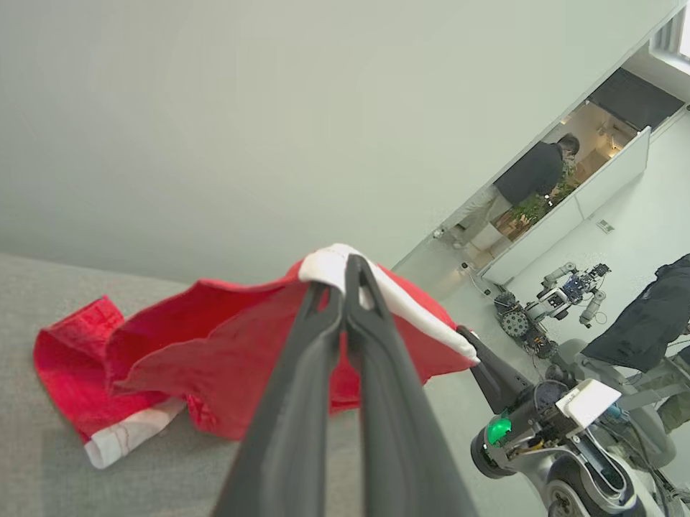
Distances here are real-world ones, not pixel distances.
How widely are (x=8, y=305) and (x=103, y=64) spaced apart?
0.290 meters

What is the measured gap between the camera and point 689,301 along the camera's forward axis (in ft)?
4.816

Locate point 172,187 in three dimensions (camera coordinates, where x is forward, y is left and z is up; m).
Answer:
(0.514, 0.261, 0.107)

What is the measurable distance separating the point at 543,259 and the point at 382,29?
328.7 centimetres

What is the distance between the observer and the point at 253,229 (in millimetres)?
647

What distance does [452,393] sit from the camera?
0.582 metres

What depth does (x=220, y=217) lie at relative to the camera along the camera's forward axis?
59.4cm

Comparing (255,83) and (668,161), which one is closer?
(255,83)

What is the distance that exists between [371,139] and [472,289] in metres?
2.543

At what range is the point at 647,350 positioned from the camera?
1.445 metres

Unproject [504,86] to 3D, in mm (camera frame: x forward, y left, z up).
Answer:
(649, -297, 321)

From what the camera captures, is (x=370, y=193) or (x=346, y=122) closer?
(x=346, y=122)

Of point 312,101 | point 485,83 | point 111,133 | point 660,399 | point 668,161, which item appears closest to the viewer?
point 111,133

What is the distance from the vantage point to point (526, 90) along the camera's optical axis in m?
0.679

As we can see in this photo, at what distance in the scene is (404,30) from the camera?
0.488 metres

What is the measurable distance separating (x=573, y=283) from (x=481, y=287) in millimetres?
690

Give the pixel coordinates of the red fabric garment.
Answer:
(216, 345)

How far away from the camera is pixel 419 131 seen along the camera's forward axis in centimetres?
64.4
